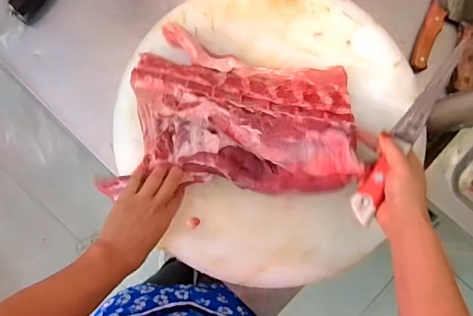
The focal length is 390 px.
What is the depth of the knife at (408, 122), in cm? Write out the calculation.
Edge pixels: (469, 33), (360, 223)
Real size parallel to the image plane ≈ 28.4 cm
Apparent size = √((469 - 360)² + (223 - 33)²) = 219 px
Distance from the camera = focal length · real size / apparent size = 390 · 28.4 / 219 = 50.6 cm
